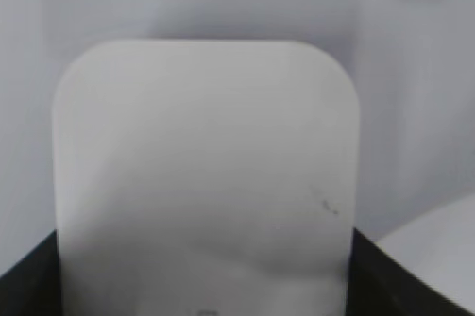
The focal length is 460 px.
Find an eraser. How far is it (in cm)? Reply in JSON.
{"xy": [205, 207], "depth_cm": 9.3}
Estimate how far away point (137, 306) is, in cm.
9.7
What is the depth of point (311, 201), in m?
0.094
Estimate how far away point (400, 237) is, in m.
0.125
